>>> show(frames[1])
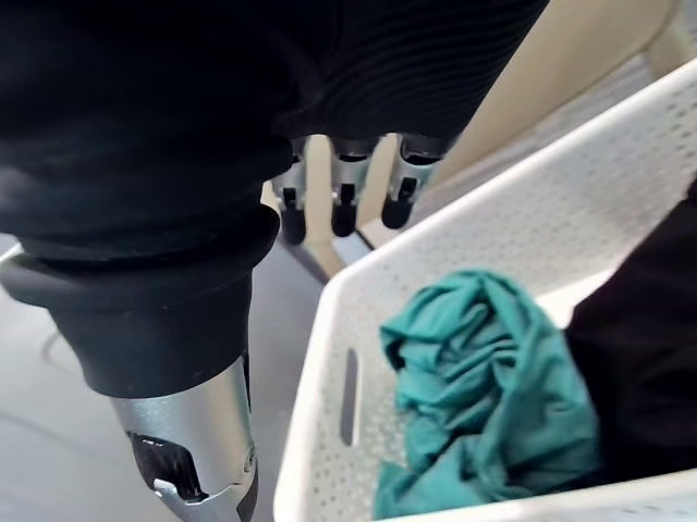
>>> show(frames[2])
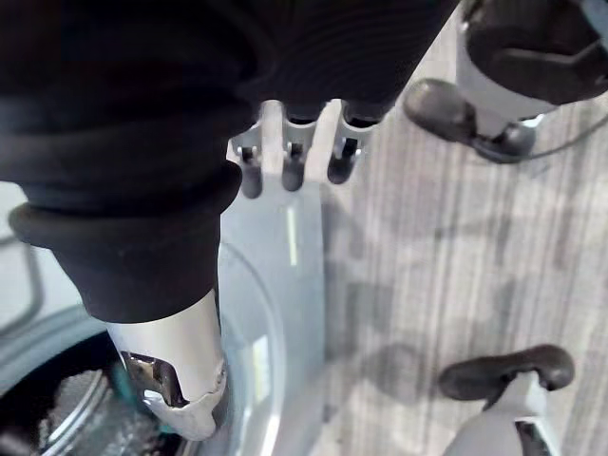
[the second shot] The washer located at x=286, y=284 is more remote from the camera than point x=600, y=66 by 12 inches.
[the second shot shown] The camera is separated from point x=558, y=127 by 16 inches.
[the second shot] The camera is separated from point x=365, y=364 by 24 inches.
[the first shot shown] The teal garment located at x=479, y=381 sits 10 inches from the camera.
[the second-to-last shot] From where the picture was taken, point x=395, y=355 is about 12 inches away.
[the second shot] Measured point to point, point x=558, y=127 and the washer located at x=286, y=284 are 18 inches apart.
